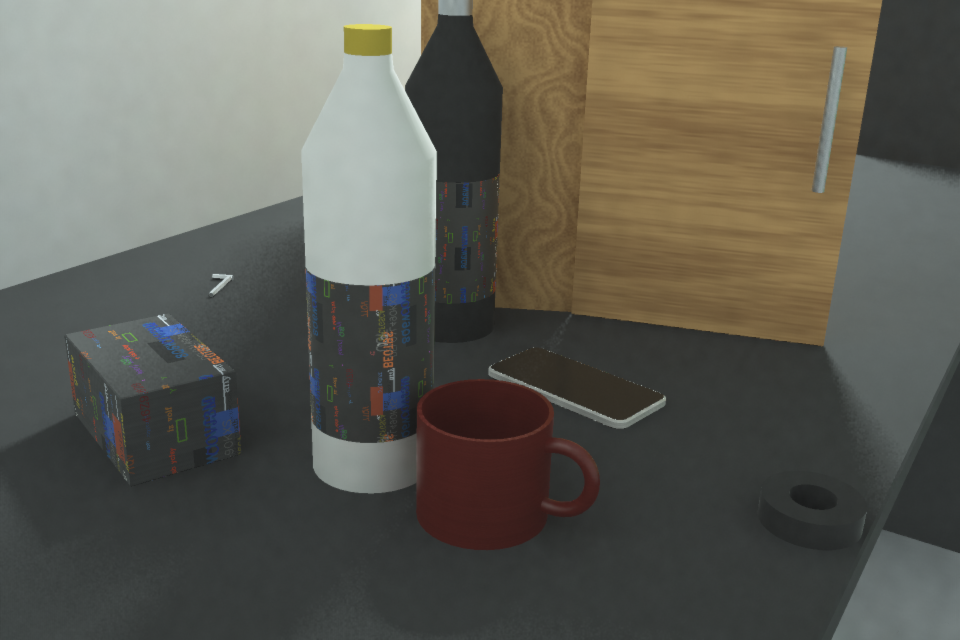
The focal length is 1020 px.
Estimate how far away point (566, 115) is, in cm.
97.0
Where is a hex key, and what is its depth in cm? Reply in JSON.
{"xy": [222, 284], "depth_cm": 107.6}
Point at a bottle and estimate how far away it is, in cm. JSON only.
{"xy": [369, 271], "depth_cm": 65.0}
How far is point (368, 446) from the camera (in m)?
0.697
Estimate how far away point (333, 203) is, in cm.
63.7
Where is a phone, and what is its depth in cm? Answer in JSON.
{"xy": [579, 387], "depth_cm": 86.0}
